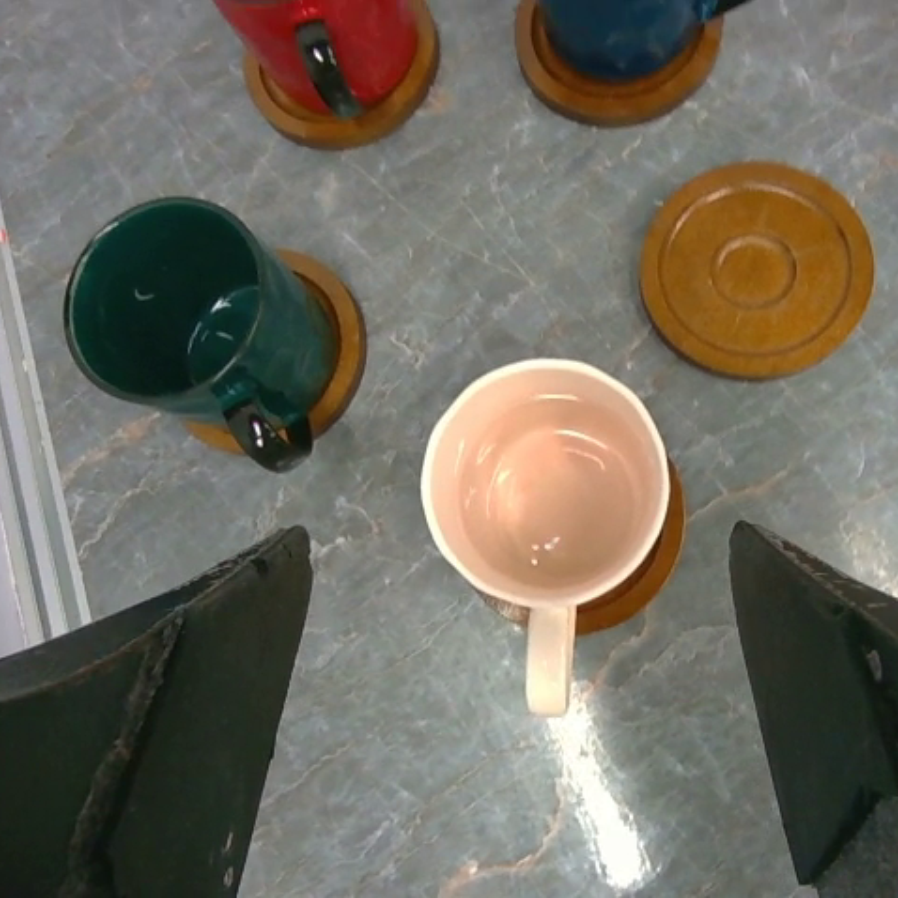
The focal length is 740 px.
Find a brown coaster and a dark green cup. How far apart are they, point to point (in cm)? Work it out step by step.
Brown coaster: pixel (756, 254), depth ≈ 35.6 cm
Dark green cup: pixel (192, 324), depth ≈ 36.9 cm
Offset across the image ≈ 28.2 cm
Depth offset = 36.9 − 35.6 = 1.3 cm
Straight-line distance = √(offset across the image² + depth offset²) = √(28.2² + 1.3²) = 28.2 cm
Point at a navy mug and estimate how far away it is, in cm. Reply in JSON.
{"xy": [615, 38], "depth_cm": 34.7}
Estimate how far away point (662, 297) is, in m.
0.356
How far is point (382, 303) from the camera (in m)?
0.385
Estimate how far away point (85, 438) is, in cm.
39.4
